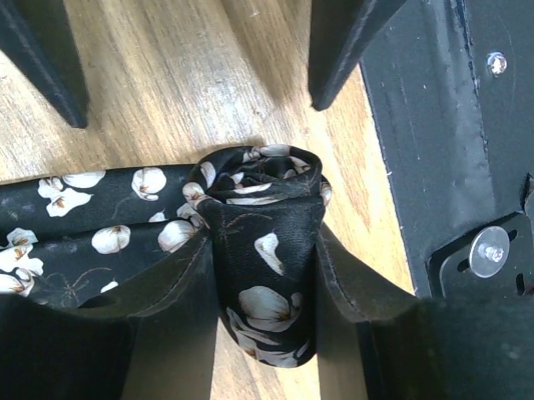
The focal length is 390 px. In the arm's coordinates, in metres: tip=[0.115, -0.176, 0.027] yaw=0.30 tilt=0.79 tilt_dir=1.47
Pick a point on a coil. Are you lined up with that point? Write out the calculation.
Coil: pixel (261, 196)
Spot straight below the gripper: (269, 228)
Error right in the picture: about -0.013 m
Error up in the picture: about 0.020 m
Picture right, in the arm's axes = (cos(yaw), sin(yaw)) = (cos(0.30), sin(0.30)) = (0.955, 0.296)
Picture up, in the arm's axes = (-sin(yaw), cos(yaw)) = (-0.296, 0.955)
Move = error right * picture right + error up * picture up = -0.013 * (0.955, 0.296) + 0.020 * (-0.296, 0.955) = (-0.018, 0.015) m
Target = tip + move = (0.115, -0.176) + (-0.018, 0.015) = (0.097, -0.161) m
Distance to move = sqrt((-0.018)^2 + 0.015^2) = 0.023 m
Lined up (within 0.02 m)? 0.023 >= 0.02, so no
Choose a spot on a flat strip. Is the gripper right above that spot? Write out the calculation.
Flat strip: pixel (63, 224)
Spot straight below the gripper: (269, 228)
Error right in the picture: about -0.070 m
Error up in the picture: about 0.007 m
Picture right, in the arm's axes = (cos(yaw), sin(yaw)) = (cos(0.30), sin(0.30)) = (0.955, 0.296)
Picture up, in the arm's axes = (-sin(yaw), cos(yaw)) = (-0.296, 0.955)
Move = error right * picture right + error up * picture up = -0.070 * (0.955, 0.296) + 0.007 * (-0.296, 0.955) = (-0.069, -0.014) m
Target = tip + move = (0.115, -0.176) + (-0.069, -0.014) = (0.046, -0.190) m
Distance to move = sqrt((-0.069)^2 + (-0.014)^2) = 0.070 m
Lined up (within 0.02 m)? 0.070 >= 0.02, so no
